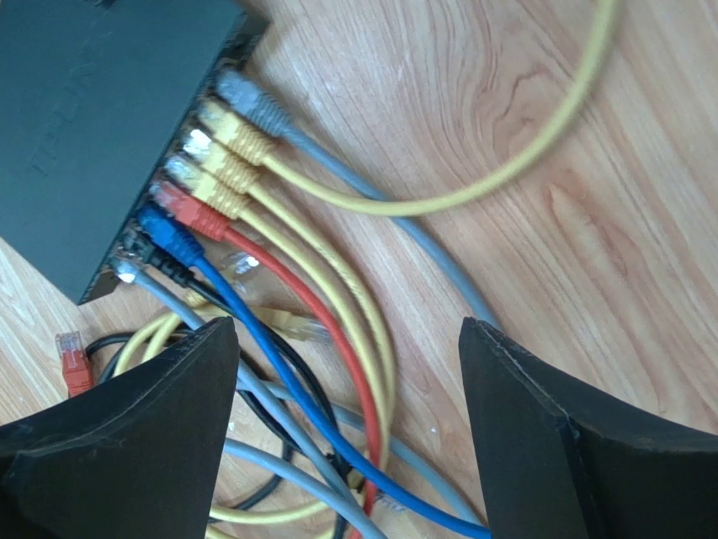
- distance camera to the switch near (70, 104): 9.2 inches
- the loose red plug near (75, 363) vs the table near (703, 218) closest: the table
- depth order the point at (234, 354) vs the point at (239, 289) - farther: the point at (239, 289)
